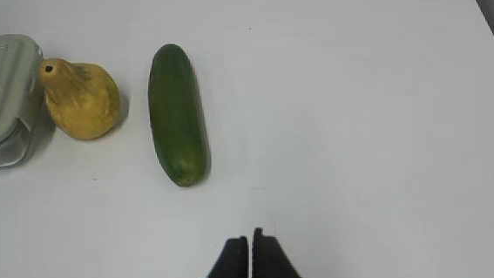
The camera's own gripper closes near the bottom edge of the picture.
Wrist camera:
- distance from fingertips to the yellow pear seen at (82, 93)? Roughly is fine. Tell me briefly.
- Distance is 31 cm.
